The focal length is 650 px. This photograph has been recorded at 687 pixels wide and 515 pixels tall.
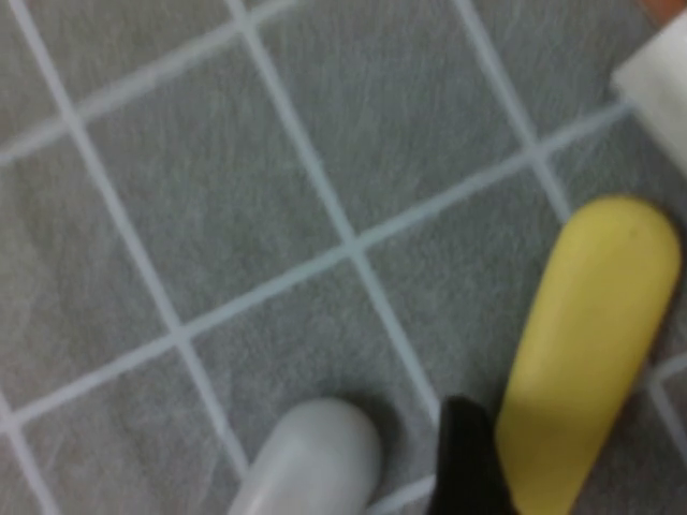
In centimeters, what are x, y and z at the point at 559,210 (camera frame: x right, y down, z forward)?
(4.2, -1.2, 12.5)

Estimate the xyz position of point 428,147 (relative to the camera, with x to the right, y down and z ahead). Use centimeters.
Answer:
(1.7, -2.5, 12.9)

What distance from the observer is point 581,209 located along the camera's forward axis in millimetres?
120

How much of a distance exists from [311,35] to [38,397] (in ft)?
0.294

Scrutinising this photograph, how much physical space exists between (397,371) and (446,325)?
1.3 centimetres

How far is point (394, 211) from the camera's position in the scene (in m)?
0.128

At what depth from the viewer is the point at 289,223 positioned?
0.128 m

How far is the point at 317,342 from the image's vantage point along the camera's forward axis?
12.6 cm

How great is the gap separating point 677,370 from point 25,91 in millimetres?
138

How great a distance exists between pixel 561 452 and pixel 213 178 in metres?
0.082

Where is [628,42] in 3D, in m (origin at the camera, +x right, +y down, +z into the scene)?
(0.056, -0.044, 0.127)

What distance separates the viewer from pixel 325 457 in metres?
0.114

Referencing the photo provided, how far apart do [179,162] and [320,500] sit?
70mm

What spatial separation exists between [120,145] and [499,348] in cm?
8.5

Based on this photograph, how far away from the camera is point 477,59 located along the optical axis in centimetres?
12.7

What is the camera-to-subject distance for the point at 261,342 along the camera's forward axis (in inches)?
4.99

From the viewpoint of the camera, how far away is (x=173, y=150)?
0.131 metres

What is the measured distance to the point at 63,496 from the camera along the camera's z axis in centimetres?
12.9
